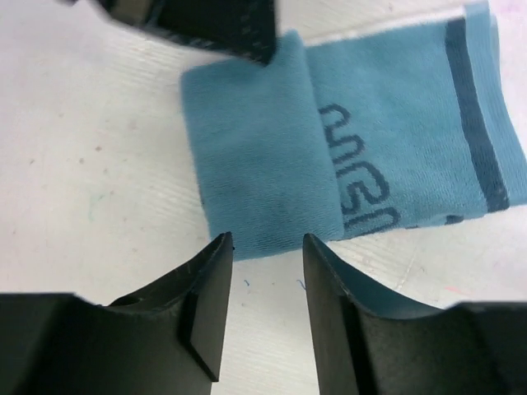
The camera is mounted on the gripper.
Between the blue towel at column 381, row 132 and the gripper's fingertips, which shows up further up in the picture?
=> the blue towel at column 381, row 132
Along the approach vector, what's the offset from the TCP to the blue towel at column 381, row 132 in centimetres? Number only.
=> 7.7
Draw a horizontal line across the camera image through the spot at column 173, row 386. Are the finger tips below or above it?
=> above
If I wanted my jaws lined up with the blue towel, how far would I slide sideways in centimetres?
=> right 6.9
